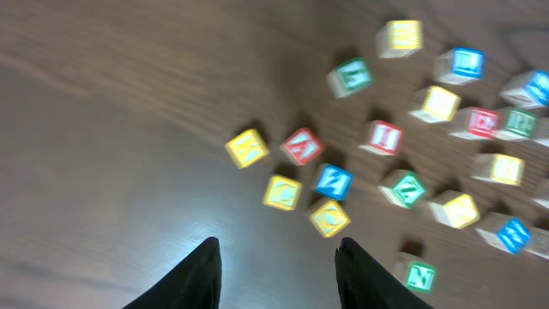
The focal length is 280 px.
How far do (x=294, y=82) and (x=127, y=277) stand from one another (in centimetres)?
28.7

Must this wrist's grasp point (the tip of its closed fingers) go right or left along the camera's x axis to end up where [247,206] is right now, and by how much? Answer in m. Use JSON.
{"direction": "left", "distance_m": 0.032}

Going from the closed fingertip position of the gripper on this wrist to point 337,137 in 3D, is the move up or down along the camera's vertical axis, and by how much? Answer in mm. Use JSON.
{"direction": "up", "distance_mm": 53}

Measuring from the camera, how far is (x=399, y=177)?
304mm

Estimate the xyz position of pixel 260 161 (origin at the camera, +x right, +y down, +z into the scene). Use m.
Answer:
(-0.018, 0.008, 0.316)

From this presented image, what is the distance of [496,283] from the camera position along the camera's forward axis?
0.34 metres

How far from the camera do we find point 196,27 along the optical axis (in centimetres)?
31.1

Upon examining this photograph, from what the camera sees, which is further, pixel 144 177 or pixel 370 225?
pixel 370 225

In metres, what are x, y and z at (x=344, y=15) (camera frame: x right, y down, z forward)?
(0.079, -0.163, 0.323)

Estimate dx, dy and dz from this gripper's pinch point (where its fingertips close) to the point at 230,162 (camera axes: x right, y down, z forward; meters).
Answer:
(-0.051, -0.025, 0.218)

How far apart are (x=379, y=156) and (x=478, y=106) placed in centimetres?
13.9

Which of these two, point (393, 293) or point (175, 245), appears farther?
point (175, 245)

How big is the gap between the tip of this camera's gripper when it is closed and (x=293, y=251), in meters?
0.24

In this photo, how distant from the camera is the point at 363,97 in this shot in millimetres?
325

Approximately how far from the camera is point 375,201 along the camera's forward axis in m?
0.33

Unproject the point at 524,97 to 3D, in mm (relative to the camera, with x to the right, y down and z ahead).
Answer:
(284, -66, 316)

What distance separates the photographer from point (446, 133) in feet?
1.09

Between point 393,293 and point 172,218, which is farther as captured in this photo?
point 172,218

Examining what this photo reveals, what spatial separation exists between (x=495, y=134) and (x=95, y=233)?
1.551 feet

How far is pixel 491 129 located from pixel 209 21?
1.100 feet

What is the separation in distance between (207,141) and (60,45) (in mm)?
189

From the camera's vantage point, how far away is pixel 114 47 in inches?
11.96

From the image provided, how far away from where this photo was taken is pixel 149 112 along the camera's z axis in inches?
12.07

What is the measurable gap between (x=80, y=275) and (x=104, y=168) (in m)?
0.12

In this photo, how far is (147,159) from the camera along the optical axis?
1.005 ft
